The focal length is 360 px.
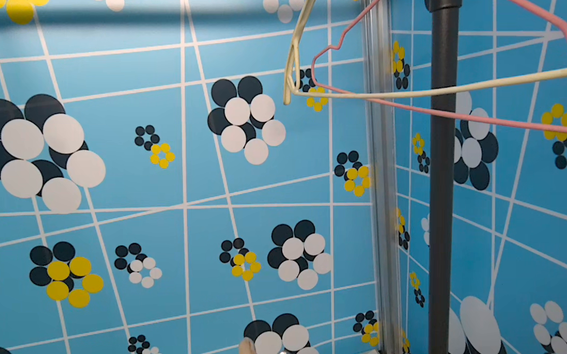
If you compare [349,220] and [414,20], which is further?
[349,220]

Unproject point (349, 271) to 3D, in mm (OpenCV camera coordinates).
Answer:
(134, 181, 711)

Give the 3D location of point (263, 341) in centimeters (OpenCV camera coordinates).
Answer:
(-3.8, 31.3, 69.3)

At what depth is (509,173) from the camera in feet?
1.33

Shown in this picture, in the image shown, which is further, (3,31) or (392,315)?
(392,315)

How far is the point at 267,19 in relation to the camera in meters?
0.60

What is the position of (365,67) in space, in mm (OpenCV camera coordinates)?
(142, -173, 643)

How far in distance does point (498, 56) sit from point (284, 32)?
0.32 metres

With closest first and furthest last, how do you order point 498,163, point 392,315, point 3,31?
point 498,163 < point 3,31 < point 392,315

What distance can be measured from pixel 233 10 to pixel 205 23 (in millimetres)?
47

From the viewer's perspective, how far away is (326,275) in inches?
27.58

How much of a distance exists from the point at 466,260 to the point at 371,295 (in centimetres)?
27.8

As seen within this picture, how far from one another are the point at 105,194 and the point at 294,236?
0.34 meters

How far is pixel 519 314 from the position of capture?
411mm

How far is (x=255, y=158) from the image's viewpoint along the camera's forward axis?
2.070 ft

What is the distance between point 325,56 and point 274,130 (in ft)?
0.47

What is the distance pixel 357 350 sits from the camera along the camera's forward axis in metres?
0.75

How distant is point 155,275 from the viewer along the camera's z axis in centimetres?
62.1

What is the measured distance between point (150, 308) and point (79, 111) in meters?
0.33

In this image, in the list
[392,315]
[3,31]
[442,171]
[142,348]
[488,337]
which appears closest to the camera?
[442,171]

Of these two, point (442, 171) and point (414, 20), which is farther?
point (414, 20)

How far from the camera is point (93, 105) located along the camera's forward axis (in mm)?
558

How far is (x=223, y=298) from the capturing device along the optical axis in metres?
0.66
